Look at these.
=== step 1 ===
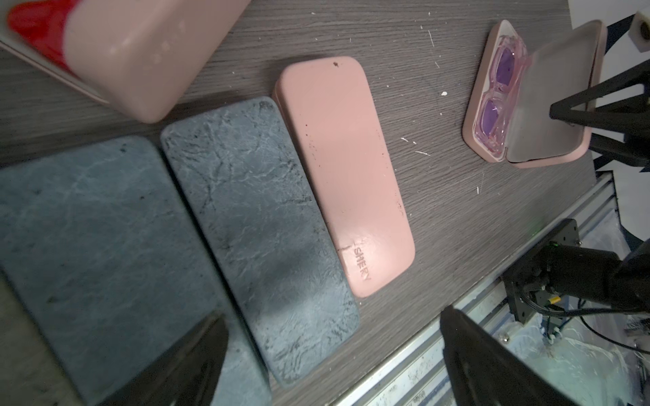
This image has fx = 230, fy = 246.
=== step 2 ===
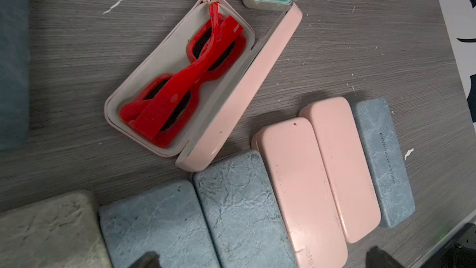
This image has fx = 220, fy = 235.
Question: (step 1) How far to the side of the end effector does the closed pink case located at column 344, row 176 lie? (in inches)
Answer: Right by 0.4 in

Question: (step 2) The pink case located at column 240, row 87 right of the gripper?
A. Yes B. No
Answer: B

